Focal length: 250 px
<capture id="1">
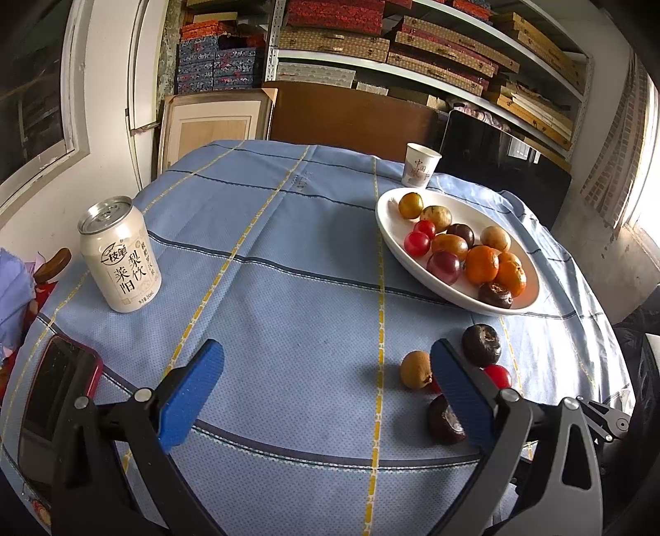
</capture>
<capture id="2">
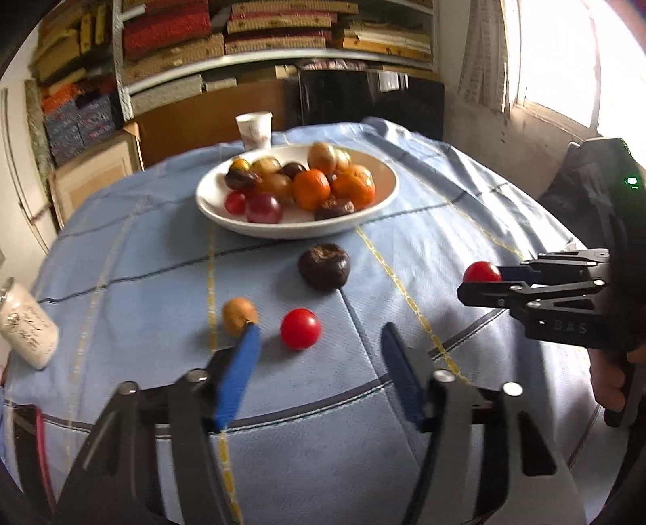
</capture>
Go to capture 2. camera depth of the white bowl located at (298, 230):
22 centimetres.
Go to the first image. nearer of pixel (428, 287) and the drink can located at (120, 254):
The drink can located at (120, 254).
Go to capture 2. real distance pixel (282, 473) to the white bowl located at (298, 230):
19 centimetres.
